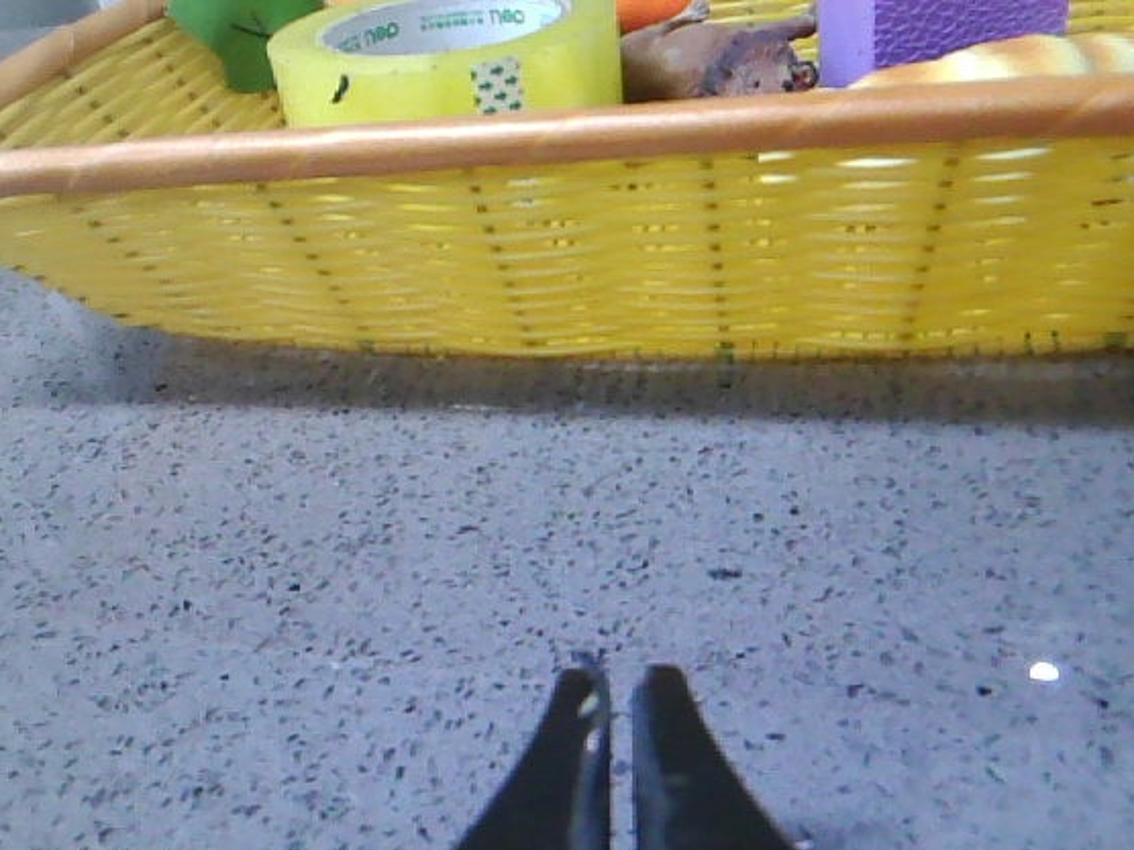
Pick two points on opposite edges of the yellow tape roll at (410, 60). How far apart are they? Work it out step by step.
Actual size ≈ 10.5 cm
Edge pixels: (273, 69), (617, 44)
Size in pixels = √((617 − 273)² + (69 − 44)²) = 345 px
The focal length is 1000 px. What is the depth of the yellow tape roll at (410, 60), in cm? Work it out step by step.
Depth = focal length × actual size / size in pixels = 1000 × 10.5 / 345 = 30.4 cm
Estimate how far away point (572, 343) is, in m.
0.240
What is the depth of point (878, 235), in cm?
19.2
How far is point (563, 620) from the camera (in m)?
0.185
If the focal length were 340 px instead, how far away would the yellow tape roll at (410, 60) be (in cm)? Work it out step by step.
Depth = focal length × actual size / size in pixels = 340 × 10.5 / 345 = 10.3 cm
